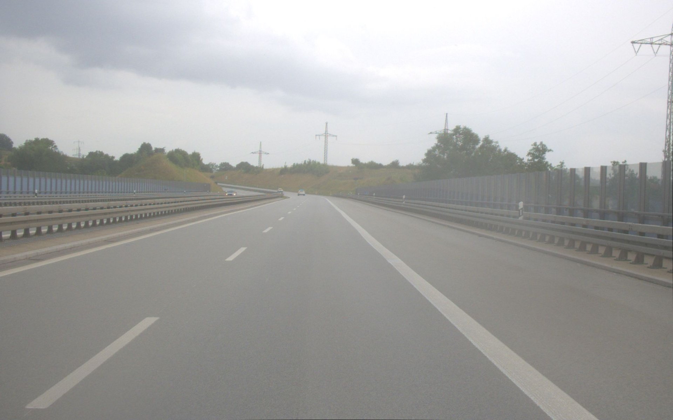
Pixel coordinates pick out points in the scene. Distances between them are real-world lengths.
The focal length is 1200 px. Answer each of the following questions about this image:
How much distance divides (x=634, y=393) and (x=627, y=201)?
22153mm

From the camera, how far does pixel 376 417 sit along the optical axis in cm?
818

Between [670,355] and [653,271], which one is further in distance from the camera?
[653,271]

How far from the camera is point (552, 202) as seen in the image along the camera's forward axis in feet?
138

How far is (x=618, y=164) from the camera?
32.6 metres

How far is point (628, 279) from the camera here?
69.2 ft

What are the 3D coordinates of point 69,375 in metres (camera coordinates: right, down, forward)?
(-2.14, 1.37, 9.74)

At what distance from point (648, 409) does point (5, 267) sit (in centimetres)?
1659

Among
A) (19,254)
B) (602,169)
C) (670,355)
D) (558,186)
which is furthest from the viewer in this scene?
(558,186)

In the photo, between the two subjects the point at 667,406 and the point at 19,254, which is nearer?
the point at 667,406

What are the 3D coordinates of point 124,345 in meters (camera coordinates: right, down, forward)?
(-2.04, 1.36, 11.73)

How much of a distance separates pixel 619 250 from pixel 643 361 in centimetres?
1650

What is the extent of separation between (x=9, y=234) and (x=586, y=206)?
17.2 metres

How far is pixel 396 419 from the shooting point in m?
8.09

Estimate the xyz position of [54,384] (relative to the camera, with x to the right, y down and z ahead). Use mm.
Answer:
(-2159, 1375, 9264)

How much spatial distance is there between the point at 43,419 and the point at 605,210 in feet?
89.9

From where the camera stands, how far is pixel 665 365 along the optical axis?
10739 mm

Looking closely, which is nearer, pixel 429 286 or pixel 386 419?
pixel 386 419

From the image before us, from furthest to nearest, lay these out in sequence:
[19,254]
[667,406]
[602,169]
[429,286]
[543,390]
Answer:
[602,169] > [19,254] > [429,286] > [543,390] > [667,406]

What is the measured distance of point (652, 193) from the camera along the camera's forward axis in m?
28.6

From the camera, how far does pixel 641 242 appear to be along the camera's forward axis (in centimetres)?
2438

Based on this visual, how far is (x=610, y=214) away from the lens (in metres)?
32.7

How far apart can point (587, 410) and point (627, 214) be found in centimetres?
2371
